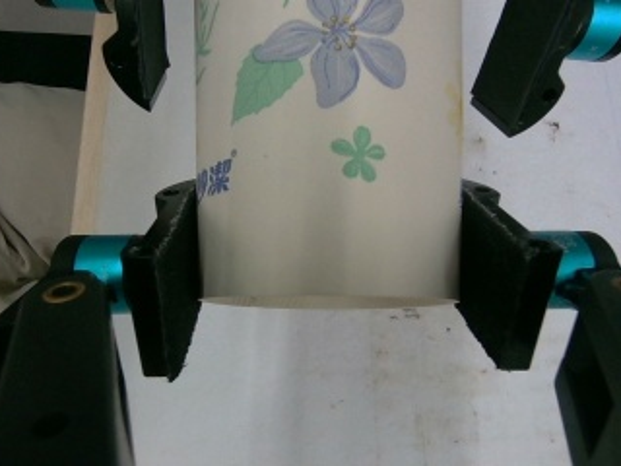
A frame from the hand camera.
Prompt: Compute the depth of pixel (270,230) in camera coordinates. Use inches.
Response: 2.9 inches.

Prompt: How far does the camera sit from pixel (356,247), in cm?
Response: 7.2 centimeters.

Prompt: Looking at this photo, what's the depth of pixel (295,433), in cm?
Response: 20.0 centimeters.

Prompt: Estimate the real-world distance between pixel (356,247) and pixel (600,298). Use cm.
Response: 3.8 centimeters.

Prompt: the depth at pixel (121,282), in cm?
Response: 7.5 centimeters.

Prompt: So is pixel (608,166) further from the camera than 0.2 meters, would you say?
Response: Yes.

